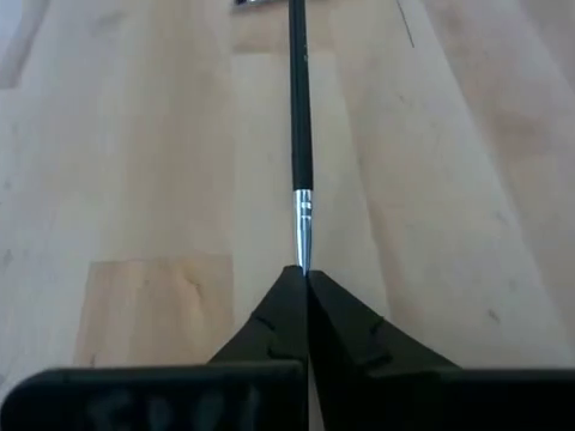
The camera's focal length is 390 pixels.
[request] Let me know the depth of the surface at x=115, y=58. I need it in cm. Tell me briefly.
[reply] About 14.8 cm from the camera.
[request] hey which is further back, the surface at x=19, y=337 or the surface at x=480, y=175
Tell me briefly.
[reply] Probably the surface at x=480, y=175.
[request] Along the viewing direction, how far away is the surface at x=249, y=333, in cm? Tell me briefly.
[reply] 6.8 cm, roughly.
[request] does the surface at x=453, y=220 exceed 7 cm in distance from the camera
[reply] yes
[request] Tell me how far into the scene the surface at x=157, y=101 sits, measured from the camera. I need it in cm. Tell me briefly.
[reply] 13.7 cm.
